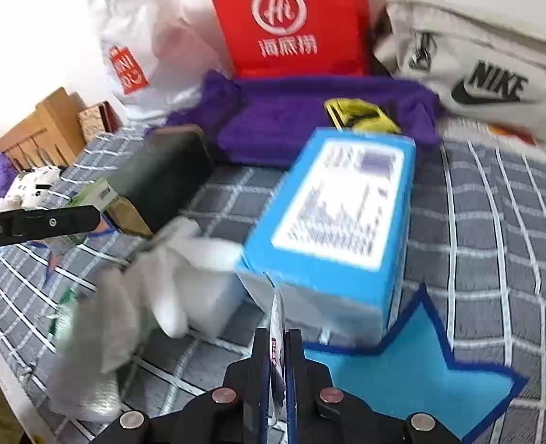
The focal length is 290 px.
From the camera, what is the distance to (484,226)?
0.203 m

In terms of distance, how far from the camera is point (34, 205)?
2.999 ft

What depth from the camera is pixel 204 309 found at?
0.181m

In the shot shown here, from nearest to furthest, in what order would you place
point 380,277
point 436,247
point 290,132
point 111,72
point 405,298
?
1. point 380,277
2. point 405,298
3. point 436,247
4. point 290,132
5. point 111,72

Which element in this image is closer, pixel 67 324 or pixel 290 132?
pixel 67 324

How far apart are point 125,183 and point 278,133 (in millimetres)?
201

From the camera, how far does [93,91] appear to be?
2.527 ft

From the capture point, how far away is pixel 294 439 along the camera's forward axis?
0.193 feet

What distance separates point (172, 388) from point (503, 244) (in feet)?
0.904

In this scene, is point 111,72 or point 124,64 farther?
point 111,72

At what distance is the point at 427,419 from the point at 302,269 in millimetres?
107

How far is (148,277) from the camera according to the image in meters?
0.183

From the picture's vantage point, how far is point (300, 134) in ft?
1.177

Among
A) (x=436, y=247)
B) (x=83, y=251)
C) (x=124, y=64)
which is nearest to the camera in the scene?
(x=436, y=247)

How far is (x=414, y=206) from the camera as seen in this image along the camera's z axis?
243mm

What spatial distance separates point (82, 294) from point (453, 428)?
33.1 cm

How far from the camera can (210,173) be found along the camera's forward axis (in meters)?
0.335

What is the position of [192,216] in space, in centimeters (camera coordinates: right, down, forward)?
(-8.2, -0.7, 29.5)

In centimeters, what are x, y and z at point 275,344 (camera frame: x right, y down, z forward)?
(0.1, 4.4, 9.9)

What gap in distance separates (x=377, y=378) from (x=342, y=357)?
2.7 cm

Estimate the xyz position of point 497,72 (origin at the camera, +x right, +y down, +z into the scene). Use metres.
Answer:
(0.297, -0.217, 0.273)

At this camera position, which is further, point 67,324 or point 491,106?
point 491,106

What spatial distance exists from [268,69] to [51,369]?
20.20 inches
